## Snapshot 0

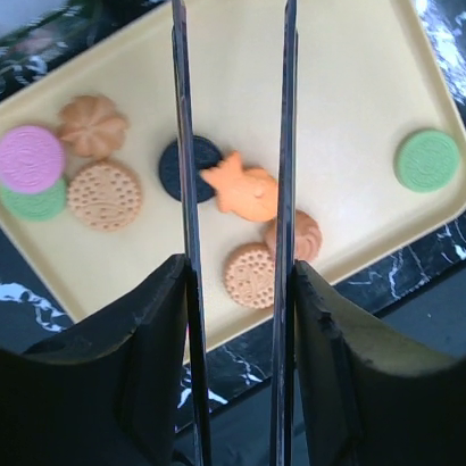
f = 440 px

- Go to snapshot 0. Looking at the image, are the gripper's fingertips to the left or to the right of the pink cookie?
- right
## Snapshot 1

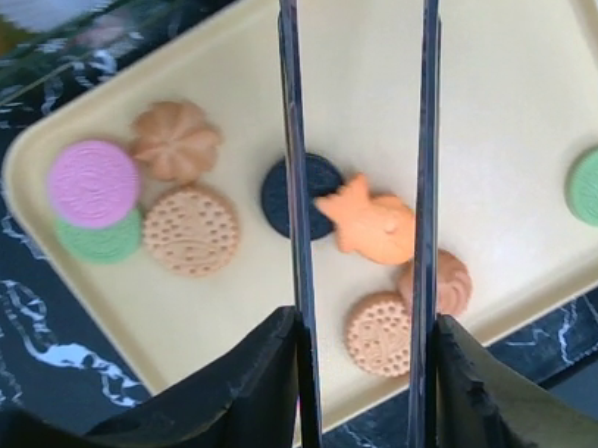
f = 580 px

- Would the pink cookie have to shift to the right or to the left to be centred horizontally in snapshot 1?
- right
